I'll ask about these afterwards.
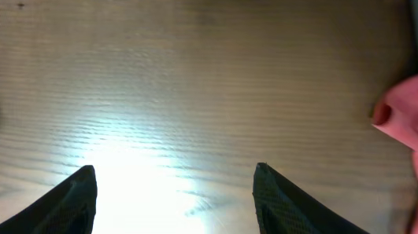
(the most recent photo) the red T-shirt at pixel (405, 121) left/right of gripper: right
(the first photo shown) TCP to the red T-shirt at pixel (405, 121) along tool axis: 11.1 cm
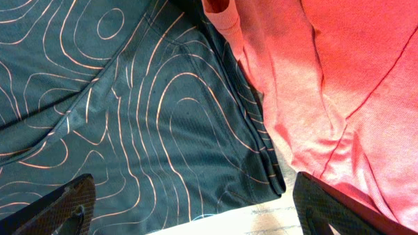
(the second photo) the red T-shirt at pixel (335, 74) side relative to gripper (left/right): right
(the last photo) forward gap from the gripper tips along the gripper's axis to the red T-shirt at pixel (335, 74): 6.7 cm
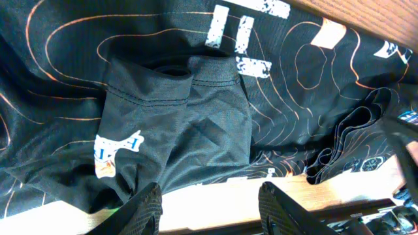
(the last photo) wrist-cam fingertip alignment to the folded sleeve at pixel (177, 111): left by 2.0 cm / up by 1.7 cm
